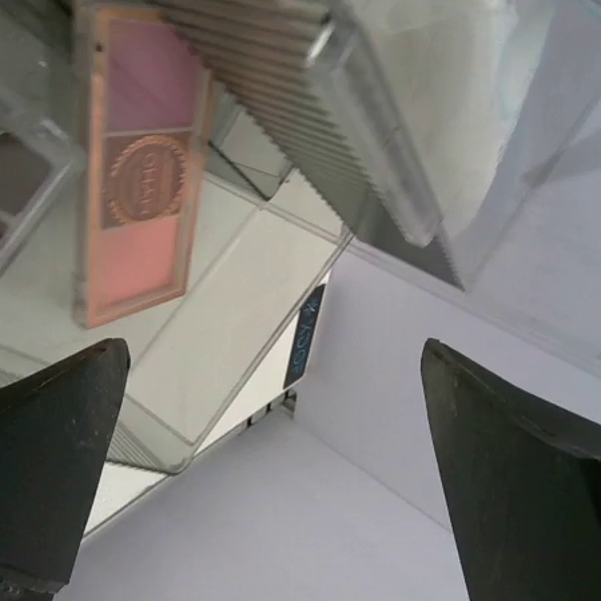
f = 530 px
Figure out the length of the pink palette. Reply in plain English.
I'd say 10.4cm.
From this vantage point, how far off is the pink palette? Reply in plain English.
Looks like 16.4cm.
